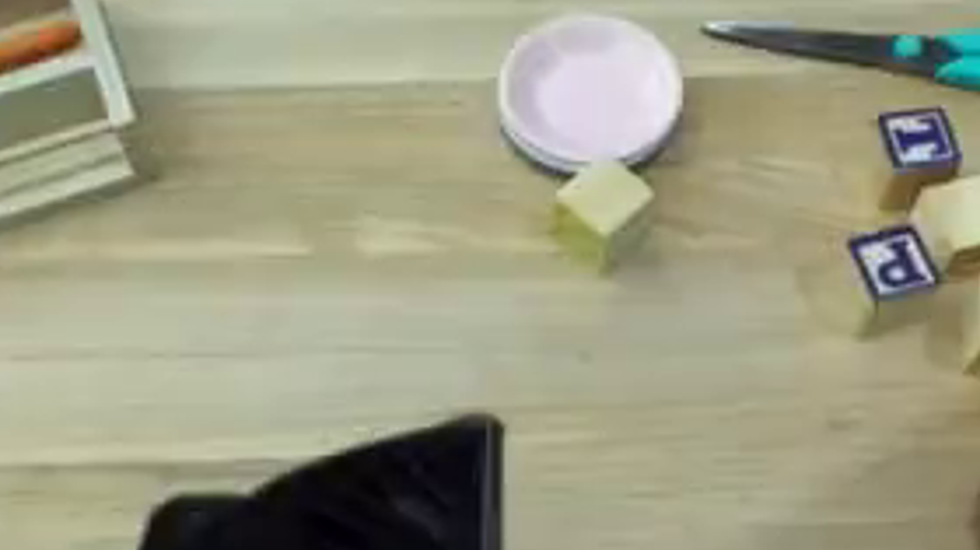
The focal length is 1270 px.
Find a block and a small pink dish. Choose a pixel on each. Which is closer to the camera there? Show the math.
Block: at (603, 204), depth ≈ 51.2 cm
Small pink dish: at (589, 71), depth ≈ 57.6 cm
Depths: 51.2 < 57.6
Answer: block
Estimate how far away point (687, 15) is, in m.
0.603
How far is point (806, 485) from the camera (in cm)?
48.4
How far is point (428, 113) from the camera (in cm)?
57.6
